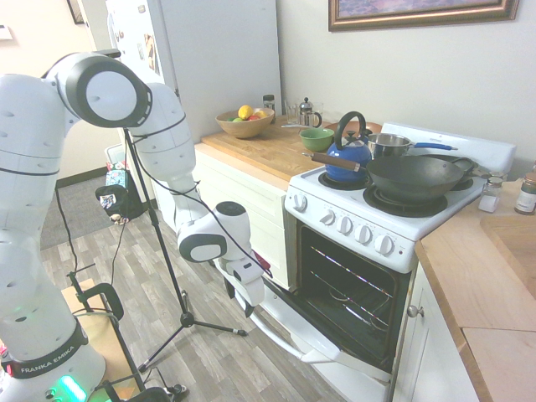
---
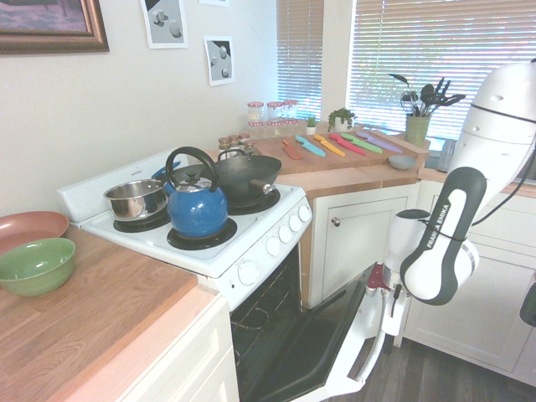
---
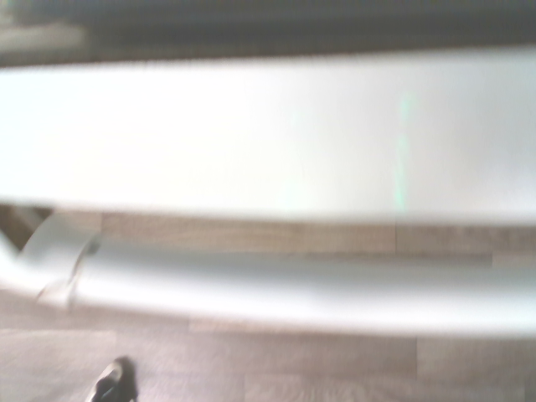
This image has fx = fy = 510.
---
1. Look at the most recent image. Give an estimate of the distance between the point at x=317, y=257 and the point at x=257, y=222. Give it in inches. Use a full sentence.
The vector from the point at x=317, y=257 to the point at x=257, y=222 has a length of 4.6 inches.
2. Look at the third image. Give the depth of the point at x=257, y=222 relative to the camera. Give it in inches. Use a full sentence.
The point at x=257, y=222 lies at roughly 33.9 inches from the camera.
